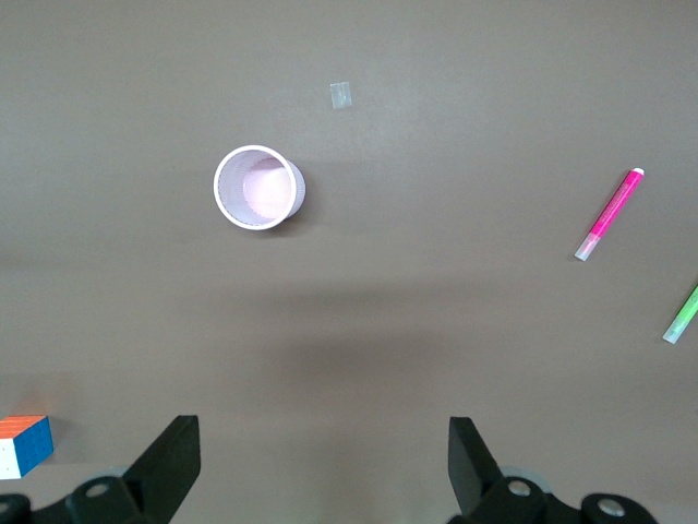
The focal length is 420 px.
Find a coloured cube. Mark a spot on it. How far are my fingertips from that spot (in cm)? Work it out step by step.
Where the fingertips would meet: at (325, 426), depth ≈ 16.4 cm
Coloured cube: at (24, 445), depth ≈ 57.9 cm
Ahead = object depth - fingertip depth = 57.9 - 16.4 = 41.5 cm
Right of the fingertips ≈ -44.2 cm
Down from the fingertips ≈ 18.5 cm
Distance = √(ahead² + right² + down²) = √(41.5² + (-44.2)² + 18.5²) = 63.4 cm
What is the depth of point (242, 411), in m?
0.607
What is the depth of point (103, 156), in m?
0.539
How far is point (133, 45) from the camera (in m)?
0.510
